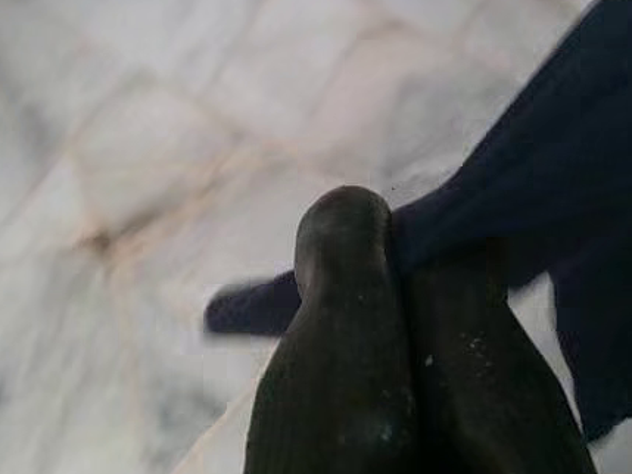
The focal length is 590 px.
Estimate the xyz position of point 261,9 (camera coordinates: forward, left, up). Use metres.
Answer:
(0.813, 0.074, 0.313)

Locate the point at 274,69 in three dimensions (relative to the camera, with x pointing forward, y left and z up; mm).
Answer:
(786, 53, 222)

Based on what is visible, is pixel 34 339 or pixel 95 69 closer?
pixel 34 339

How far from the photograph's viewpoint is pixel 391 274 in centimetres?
7.5

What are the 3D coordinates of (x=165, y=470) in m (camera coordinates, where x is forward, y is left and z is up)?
(0.646, 0.158, -0.247)

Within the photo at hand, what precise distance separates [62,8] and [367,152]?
0.484 metres

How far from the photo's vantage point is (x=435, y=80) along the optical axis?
0.765 metres

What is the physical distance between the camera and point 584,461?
63 mm

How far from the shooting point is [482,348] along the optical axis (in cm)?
6.3

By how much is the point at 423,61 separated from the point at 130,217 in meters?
0.424

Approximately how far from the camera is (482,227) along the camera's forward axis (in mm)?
79

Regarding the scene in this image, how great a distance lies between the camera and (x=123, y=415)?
667mm

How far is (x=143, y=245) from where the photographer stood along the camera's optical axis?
2.369ft

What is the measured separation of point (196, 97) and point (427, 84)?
0.994 feet

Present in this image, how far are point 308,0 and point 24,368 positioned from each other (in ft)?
1.916

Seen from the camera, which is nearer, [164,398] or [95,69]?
[164,398]

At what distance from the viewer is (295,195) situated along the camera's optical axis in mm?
726

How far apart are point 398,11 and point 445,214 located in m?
0.786

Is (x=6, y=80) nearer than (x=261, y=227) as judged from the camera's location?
No

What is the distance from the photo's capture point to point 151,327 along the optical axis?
0.692 m

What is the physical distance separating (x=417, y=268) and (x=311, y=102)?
71.4 cm
